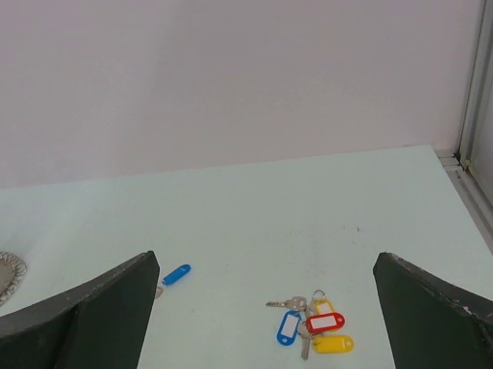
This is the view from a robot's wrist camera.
Name the horizontal side of the gripper, as seen in the picture, where the blue-tagged key near x=287, y=333 is. Answer: right
In the camera's frame, what displacement brings the yellow tag near x=323, y=307 to where the blue-tagged key near x=287, y=333 is? Give left/right, up/down and forward/back. In cm, please. Positive means right and up and forward. Answer: (-4.8, -2.7, -2.1)
Assume the gripper stays where it is. Does the yellow-tagged key near x=334, y=343 need to move right to align with it? Answer: Nope
Say the robot moves its gripper 5 centimeters forward in the direction it's pointing. Would the fingertips end up past where they'd be level with the yellow-tagged key near x=334, y=343? Answer: Nope
